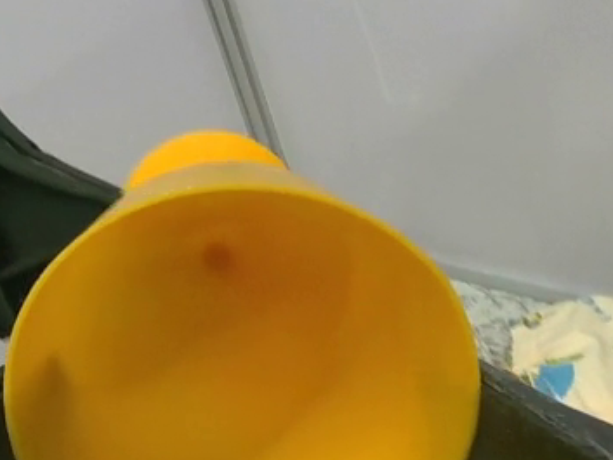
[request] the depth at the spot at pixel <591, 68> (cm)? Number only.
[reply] 67.3
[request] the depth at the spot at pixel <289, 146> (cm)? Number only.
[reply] 102.4
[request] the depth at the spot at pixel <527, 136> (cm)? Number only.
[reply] 75.8
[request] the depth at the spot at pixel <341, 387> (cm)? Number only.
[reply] 14.9
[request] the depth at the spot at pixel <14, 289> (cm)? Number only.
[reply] 24.5
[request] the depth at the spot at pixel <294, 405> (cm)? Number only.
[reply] 15.1
